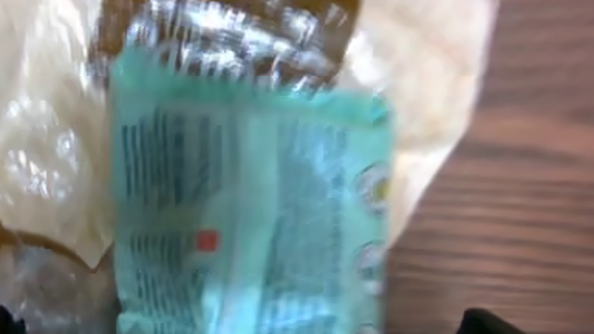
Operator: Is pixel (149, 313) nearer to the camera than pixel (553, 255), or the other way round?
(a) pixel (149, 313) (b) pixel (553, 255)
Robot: a
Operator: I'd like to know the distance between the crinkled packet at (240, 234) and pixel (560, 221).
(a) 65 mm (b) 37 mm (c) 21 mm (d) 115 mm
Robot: d
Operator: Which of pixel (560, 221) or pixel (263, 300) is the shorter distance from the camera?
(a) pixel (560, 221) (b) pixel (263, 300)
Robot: b
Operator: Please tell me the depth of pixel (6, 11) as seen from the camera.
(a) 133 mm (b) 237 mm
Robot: a
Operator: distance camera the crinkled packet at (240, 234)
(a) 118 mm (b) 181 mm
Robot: a
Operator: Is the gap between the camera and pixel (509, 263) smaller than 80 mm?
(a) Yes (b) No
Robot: b
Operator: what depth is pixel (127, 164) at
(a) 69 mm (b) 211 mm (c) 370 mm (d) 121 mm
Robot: d
